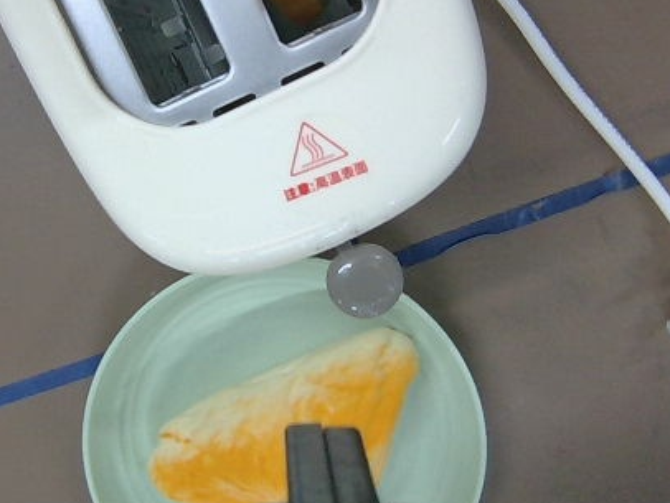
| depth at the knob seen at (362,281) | 9.6 inches |
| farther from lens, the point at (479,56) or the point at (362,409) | the point at (362,409) |
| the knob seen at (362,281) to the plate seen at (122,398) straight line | 7.7 inches |
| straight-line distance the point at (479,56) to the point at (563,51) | 6.6 inches |
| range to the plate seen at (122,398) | 15.2 inches |
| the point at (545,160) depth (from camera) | 14.9 inches |
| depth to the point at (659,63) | 14.6 inches |
